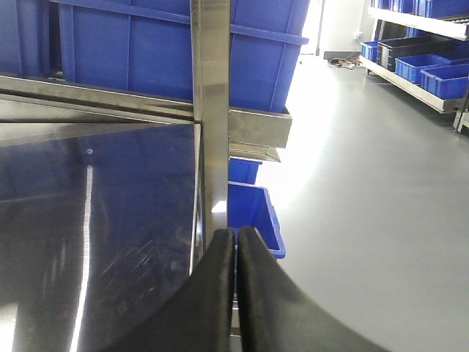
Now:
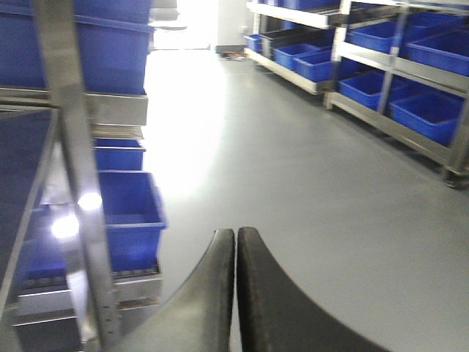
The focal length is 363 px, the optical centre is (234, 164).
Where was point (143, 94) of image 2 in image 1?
[286, 112]
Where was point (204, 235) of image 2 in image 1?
[308, 260]
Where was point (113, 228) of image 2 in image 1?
hidden
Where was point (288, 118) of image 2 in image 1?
[406, 137]
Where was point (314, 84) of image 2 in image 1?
[443, 102]
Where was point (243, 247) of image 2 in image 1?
on the gripper
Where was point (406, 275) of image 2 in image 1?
out of view
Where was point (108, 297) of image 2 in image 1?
hidden
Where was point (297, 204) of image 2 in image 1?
[418, 241]
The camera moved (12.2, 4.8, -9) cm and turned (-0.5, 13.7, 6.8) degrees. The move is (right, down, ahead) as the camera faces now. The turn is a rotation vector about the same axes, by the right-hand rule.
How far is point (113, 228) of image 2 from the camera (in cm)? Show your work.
In image 1: hidden, so can't triangulate
Depth ≈ 100.2 cm
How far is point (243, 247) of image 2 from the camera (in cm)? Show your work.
In image 1: it moves with the camera, so can't triangulate
Depth ≈ 10.2 cm
